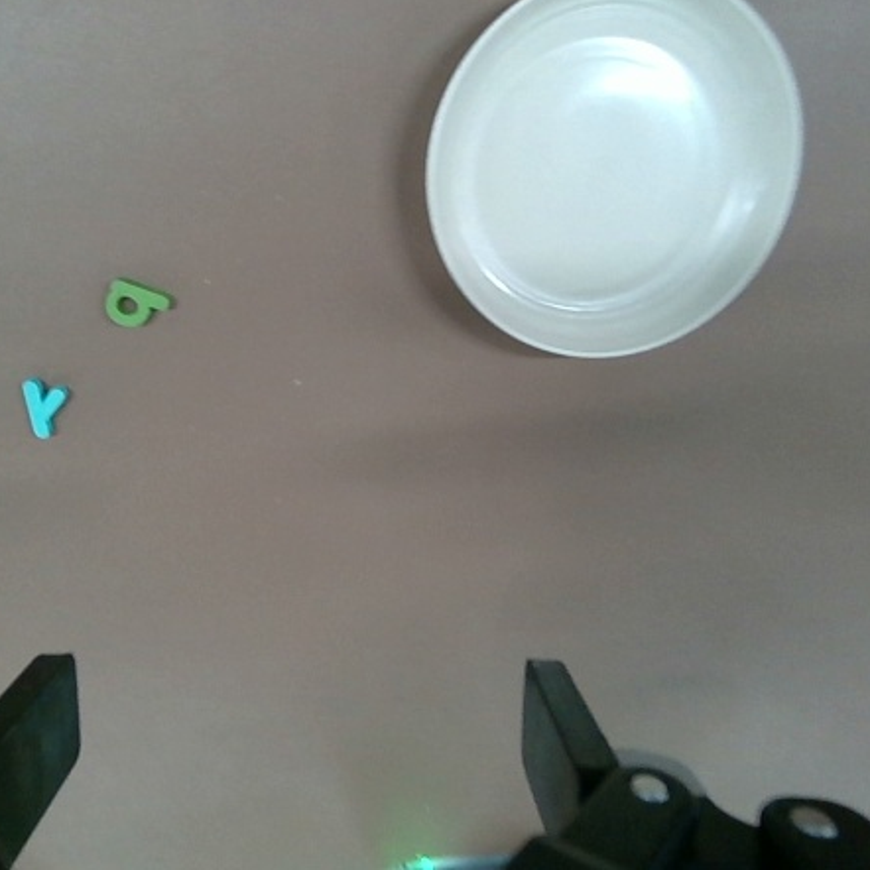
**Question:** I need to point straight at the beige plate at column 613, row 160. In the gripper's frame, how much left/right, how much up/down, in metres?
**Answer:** Go 0.152 metres right and 0.160 metres up.

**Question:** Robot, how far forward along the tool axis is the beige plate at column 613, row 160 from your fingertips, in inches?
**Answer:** About 10.5 inches along the axis.

